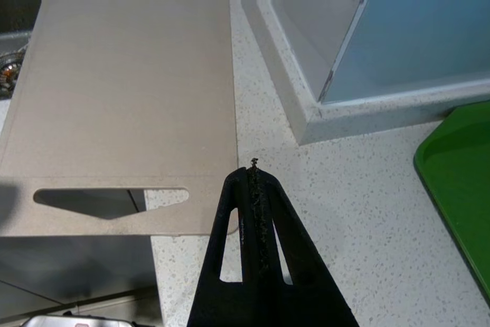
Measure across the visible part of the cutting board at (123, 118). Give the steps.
Physical size ≈ 24.7 cm
Edges: (7, 118), (234, 118)
Size in pixels = 234 - 7 = 227 px
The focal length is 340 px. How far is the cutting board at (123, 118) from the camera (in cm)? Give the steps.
Depth = focal length × physical size / size in pixels = 340 × 24.7 / 227 = 37.0 cm
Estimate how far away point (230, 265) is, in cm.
30.3
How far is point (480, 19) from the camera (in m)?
0.274
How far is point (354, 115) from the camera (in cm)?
33.8
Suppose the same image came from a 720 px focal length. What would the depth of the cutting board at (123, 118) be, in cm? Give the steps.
Depth = focal length × physical size / size in pixels = 720 × 24.7 / 227 = 78.3 cm
